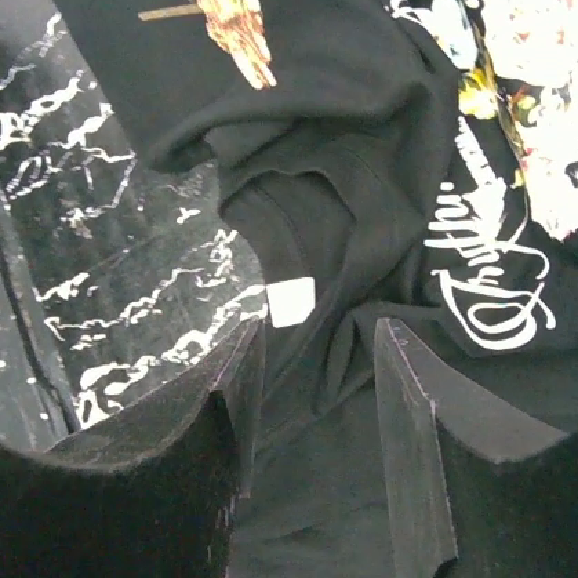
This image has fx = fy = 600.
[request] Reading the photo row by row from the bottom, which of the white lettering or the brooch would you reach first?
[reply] the white lettering
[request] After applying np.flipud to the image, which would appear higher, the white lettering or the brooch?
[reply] the white lettering
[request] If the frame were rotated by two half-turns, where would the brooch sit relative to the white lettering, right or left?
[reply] left
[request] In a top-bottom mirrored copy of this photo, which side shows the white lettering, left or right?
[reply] right
